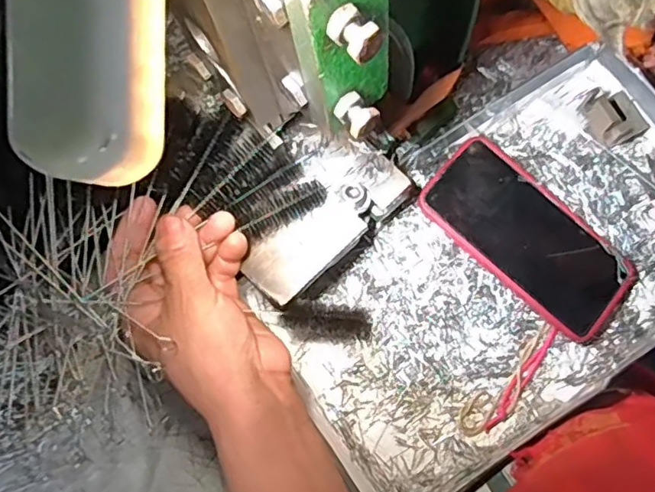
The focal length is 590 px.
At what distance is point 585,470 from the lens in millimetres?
303

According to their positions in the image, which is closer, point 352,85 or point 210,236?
point 352,85

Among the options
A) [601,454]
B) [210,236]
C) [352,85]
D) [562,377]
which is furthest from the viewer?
[562,377]

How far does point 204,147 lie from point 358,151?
0.315 ft

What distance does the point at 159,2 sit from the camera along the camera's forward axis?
12.7cm

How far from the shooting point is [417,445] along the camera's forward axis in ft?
1.32

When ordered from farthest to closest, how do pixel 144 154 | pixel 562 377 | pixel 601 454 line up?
pixel 562 377
pixel 601 454
pixel 144 154

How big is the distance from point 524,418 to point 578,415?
1.47 inches

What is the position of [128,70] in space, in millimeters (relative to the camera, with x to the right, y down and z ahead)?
(-37, -33, 121)

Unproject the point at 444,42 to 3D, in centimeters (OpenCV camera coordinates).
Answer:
(8.6, -14.6, 42.9)

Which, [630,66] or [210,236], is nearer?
[210,236]

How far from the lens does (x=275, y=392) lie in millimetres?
321

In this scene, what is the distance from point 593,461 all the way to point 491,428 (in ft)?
0.33

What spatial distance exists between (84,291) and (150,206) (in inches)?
2.37

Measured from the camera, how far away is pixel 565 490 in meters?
0.30

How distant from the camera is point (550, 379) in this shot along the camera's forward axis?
1.342 ft

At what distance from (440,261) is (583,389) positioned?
0.14 metres

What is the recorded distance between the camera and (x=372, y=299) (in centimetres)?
42.8

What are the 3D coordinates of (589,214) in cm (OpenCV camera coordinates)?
(20.3, -2.4, 43.6)

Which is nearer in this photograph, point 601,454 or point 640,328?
point 601,454

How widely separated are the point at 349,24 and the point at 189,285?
16.6 cm

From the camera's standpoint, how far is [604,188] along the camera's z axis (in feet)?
1.45

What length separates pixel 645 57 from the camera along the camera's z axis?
47.9cm
